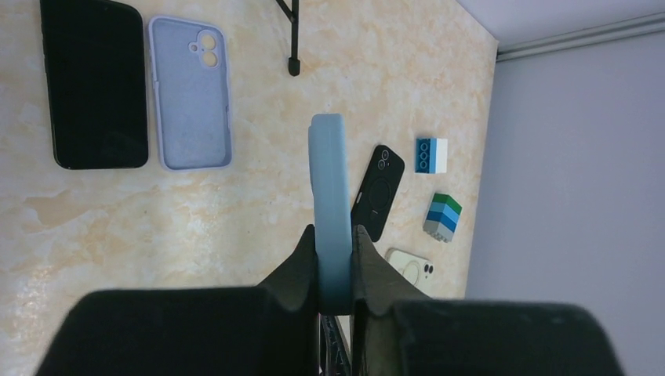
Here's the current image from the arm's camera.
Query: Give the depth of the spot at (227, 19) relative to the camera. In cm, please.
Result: 37.3 centimeters
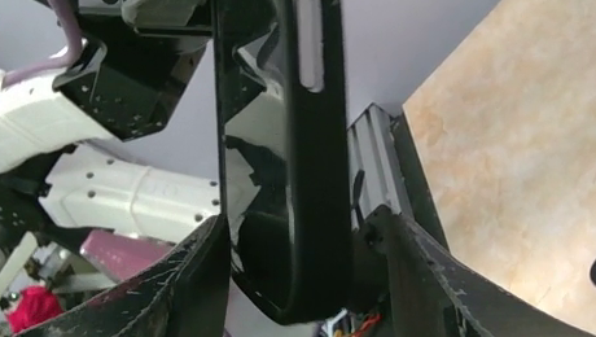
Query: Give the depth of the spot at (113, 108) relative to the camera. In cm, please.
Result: 34.0 centimeters
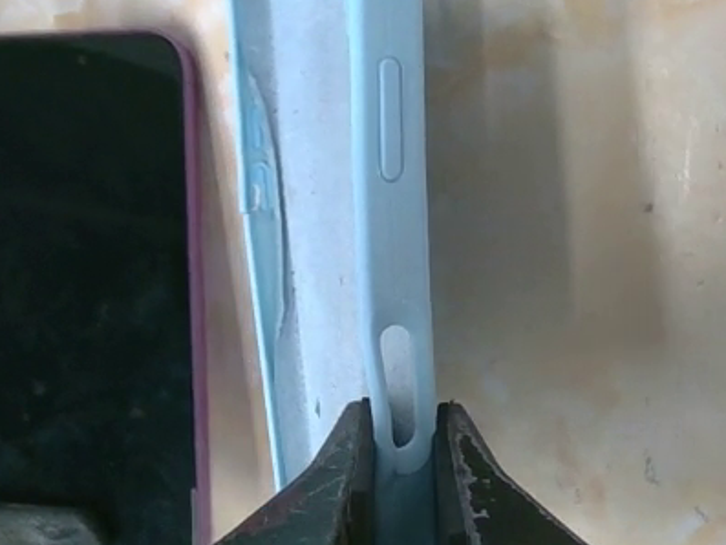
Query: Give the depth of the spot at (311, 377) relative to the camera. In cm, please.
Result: 18.5 centimeters
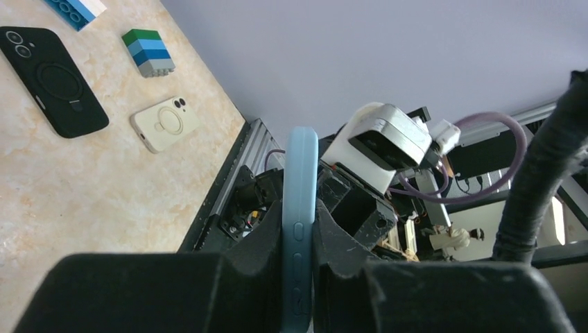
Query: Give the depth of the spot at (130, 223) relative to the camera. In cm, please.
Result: 44.5 centimeters
